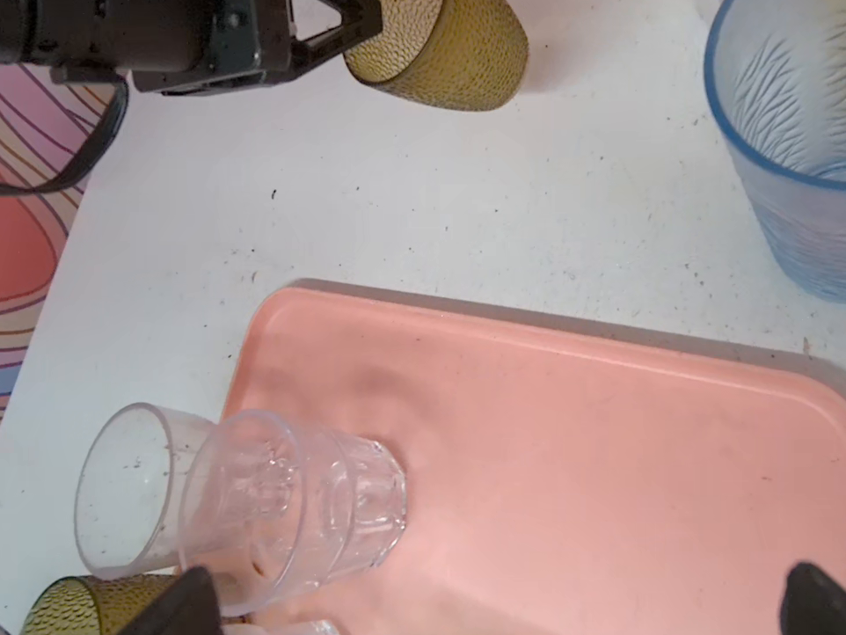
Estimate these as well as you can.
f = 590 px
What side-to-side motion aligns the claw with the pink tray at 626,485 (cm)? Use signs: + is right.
6.7

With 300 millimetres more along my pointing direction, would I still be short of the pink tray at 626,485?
No

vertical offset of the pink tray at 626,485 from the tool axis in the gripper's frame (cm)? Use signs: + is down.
12.7

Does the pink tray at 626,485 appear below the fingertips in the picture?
No

